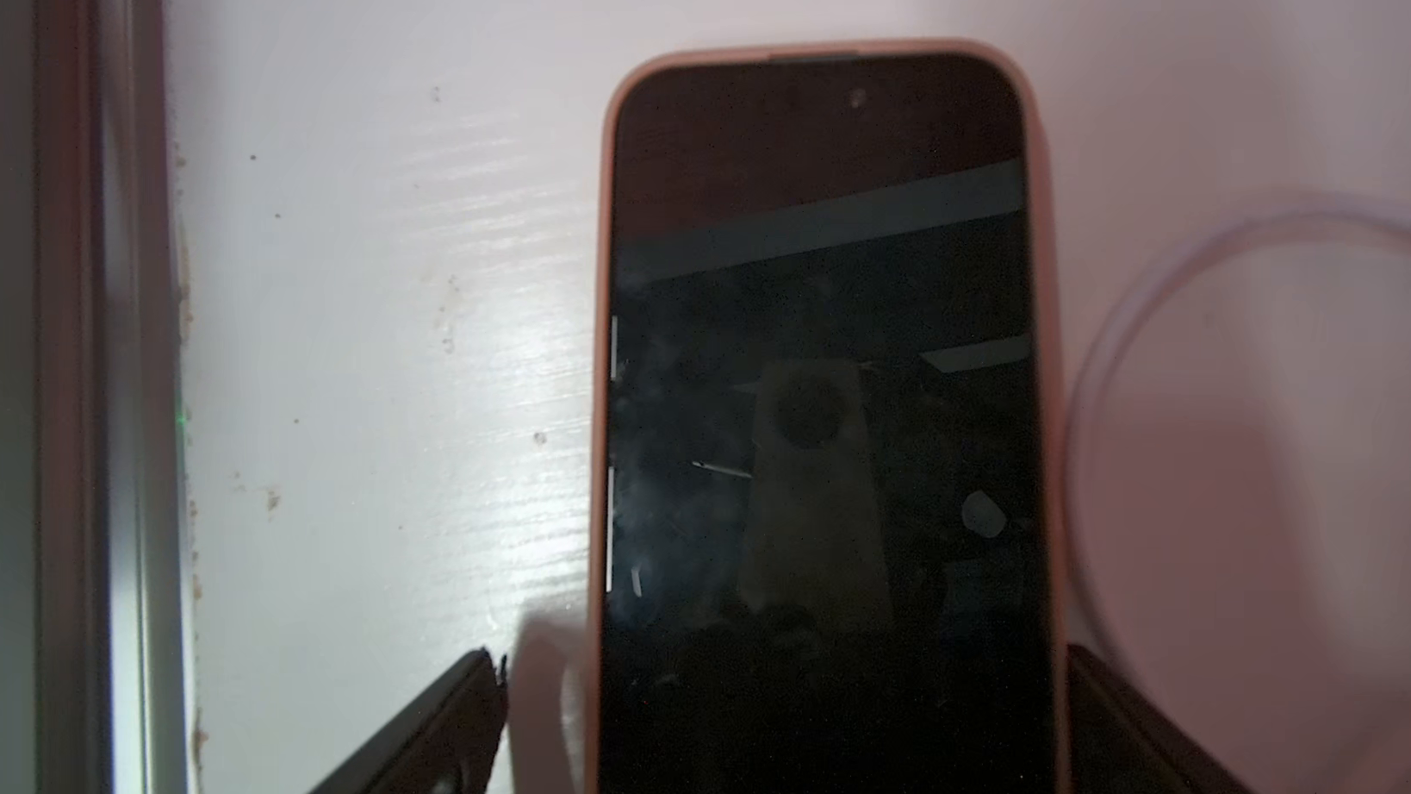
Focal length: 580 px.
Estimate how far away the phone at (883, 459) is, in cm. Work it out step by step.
Real span ≈ 7.2 cm
Edge pixels: (595, 463), (1049, 458)
Apparent span = √((1049 − 595)² + (463 − 458)²) = 454 px
Distance from the camera = focal length × real span / apparent span = 580 × 7.2 / 454 = 9.2 cm
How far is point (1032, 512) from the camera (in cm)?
8.9
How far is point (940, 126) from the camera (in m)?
0.095
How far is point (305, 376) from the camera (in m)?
0.109
